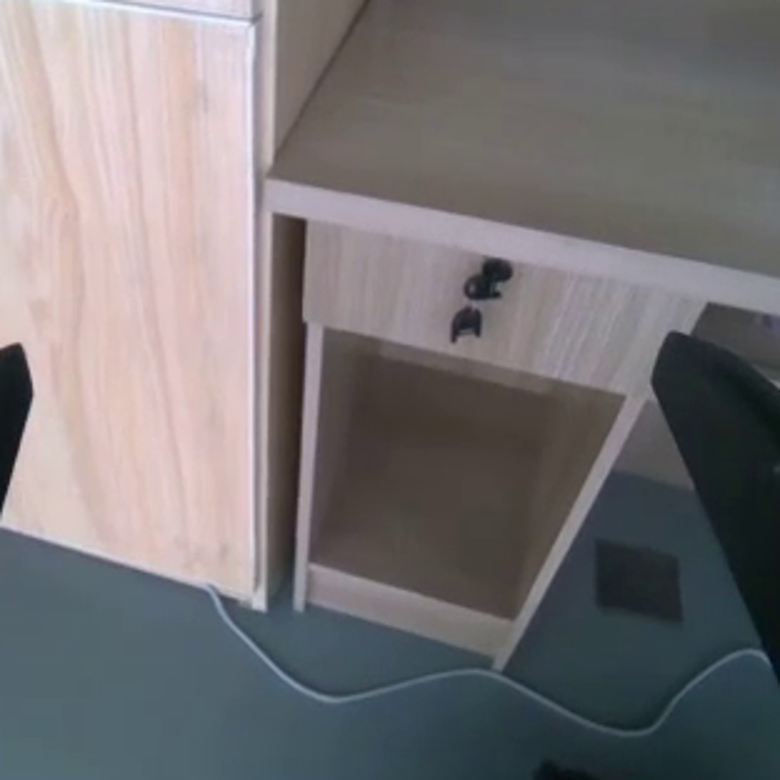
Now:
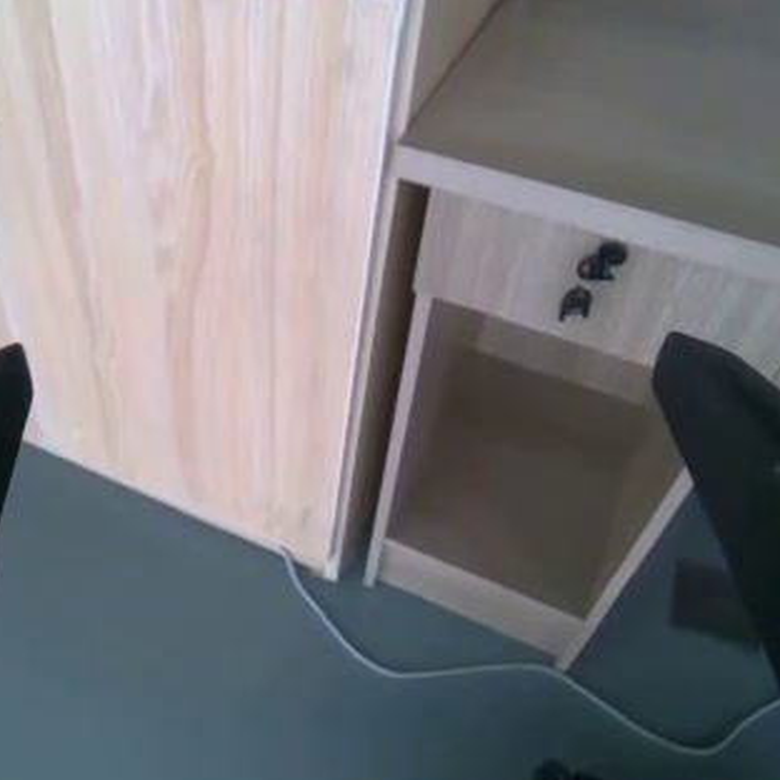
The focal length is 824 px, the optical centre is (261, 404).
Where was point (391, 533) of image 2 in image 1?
[313, 558]
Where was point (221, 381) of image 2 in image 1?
[118, 428]
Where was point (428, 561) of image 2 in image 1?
[355, 580]
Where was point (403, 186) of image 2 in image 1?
[278, 219]
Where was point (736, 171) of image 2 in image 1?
[608, 175]
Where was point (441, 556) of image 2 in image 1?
[366, 574]
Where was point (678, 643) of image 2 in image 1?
[606, 627]
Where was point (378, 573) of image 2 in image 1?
[307, 597]
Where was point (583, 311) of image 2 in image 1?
[475, 330]
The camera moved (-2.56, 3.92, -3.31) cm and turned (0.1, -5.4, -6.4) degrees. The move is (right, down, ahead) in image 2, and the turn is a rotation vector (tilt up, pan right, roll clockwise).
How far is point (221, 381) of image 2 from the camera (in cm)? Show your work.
Same point in image 1: (118, 428)
Lens distortion: small
Corrected for the turn = (118, 428) rotated by (-0.1, 5.4, 6.4) degrees = (195, 418)
Shift in y = 418 - 381 = 37 px
Pixels from centre = 418 - 404 = 14 px
Depth = (focal length * move down - pixels from centre * move ahead) / shift = (824 * 3.92 - 14 * (-3.31)) / 37 = (3230.08 - (-46.34)) / 37 = 3276.42 / 37 = 88.6 cm
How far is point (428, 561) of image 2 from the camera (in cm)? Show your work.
Same point in image 1: (355, 580)
Lens distortion: small
Corrected for the turn = (355, 580) rotated by (-0.1, 5.4, 6.4) degrees = (414, 598)
Shift in y = 598 - 561 = 37 px
Pixels from centre = 598 - 404 = 194 px
Depth = (focal length * move down - pixels from centre * move ahead) / shift = (824 * 3.92 - 194 * (-3.31)) / 37 = (3230.08 - (-642.14)) / 37 = 3872.22 / 37 = 104.7 cm
